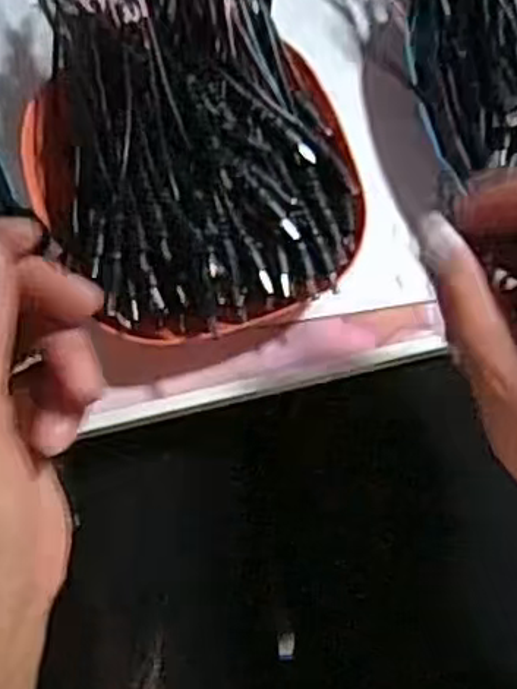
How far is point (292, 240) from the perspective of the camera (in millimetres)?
385

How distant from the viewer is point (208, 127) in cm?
38.1

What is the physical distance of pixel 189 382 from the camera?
41.3cm

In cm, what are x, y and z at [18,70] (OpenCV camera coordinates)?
(-11.3, -12.6, 45.0)

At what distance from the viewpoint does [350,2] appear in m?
0.472

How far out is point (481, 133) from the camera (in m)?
0.421

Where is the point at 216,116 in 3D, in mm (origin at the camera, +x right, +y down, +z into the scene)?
(-17, -91, 387)

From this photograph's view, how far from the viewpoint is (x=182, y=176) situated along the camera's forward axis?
1.212ft

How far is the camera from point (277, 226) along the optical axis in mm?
383

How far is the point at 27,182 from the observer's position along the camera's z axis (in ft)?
1.336

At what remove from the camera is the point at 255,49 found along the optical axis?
0.412 m
